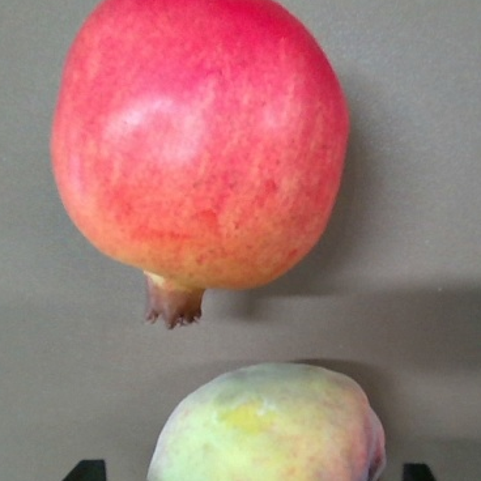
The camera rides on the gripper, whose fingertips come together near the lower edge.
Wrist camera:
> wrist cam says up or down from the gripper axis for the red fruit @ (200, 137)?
Up
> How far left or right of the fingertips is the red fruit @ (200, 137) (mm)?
Left 8 millimeters
